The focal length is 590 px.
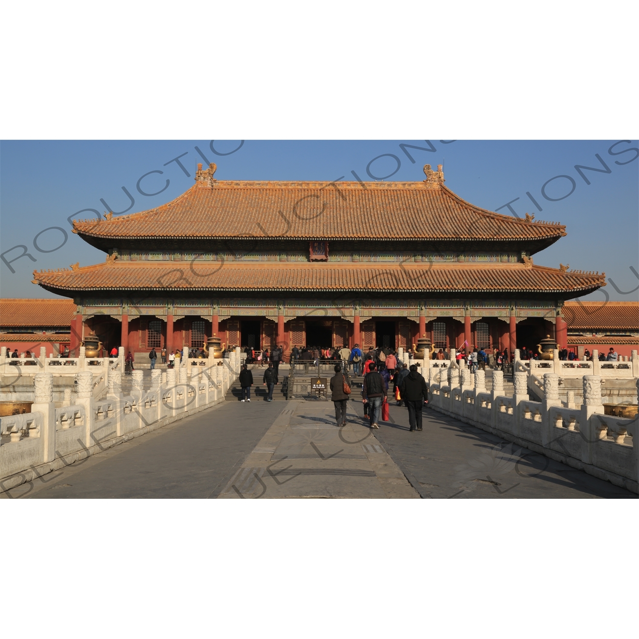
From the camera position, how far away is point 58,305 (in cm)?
3997

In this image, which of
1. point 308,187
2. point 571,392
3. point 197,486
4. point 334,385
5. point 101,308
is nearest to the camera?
point 197,486

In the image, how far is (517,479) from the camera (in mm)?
8055

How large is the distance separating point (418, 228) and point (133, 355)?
1806cm

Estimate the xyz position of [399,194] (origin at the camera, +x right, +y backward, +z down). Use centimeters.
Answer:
(530, -3941, -827)

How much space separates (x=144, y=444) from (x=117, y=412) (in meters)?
0.82

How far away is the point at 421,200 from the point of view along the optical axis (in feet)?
127

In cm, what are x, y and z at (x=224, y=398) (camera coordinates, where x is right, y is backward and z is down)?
(-338, -2116, 282)

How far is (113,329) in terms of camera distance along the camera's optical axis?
35.7 m

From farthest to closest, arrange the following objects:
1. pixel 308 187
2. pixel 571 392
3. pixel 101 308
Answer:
pixel 308 187 → pixel 101 308 → pixel 571 392

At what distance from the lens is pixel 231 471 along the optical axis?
320 inches

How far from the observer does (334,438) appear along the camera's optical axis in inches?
439

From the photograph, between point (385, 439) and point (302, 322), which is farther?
point (302, 322)

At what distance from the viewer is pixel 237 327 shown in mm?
34219

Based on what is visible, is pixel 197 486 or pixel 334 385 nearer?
pixel 197 486

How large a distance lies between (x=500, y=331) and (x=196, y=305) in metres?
17.3

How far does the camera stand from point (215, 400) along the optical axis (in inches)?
778

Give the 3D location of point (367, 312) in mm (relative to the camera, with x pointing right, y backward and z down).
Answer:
(2650, -32812, -365)

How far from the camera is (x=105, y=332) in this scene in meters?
35.0

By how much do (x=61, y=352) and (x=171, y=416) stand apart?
24507mm

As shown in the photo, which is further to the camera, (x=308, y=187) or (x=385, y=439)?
(x=308, y=187)

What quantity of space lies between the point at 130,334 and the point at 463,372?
2286 cm

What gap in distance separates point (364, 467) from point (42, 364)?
1651 cm
